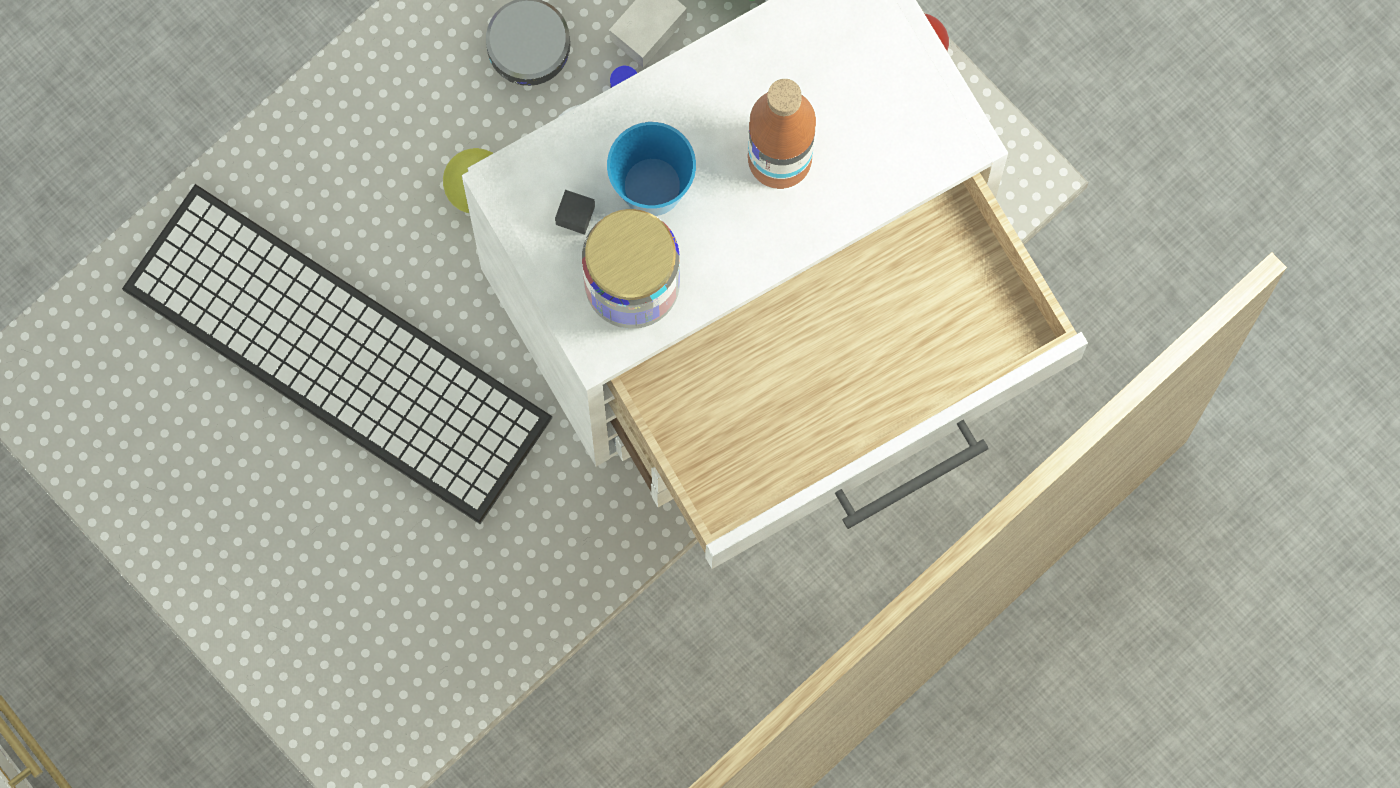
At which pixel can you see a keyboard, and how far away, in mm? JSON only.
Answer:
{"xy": [337, 353], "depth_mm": 4727}

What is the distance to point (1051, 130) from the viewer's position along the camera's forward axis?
17.769ft

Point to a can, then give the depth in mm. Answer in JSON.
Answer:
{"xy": [528, 42], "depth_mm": 4766}

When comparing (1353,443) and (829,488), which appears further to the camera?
(1353,443)

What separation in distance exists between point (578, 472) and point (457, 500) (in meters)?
0.125

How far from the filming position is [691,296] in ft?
14.238

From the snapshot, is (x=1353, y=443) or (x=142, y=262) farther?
(x=1353, y=443)

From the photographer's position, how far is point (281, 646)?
468.5 cm

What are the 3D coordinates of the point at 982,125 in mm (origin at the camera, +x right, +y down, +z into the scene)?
(262, -249, 4370)

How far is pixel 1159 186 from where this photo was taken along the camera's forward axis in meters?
5.404

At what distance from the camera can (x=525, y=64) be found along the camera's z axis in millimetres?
4762

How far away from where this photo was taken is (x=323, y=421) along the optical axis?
15.492 ft

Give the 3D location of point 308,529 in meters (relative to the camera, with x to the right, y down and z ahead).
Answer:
(-0.391, 0.135, 4.707)

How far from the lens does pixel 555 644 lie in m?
4.686

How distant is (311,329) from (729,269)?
569 millimetres

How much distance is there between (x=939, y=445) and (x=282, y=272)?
0.936 m

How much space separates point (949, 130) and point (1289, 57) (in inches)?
45.77

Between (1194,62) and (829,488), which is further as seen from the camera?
(1194,62)

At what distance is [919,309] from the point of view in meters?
4.434
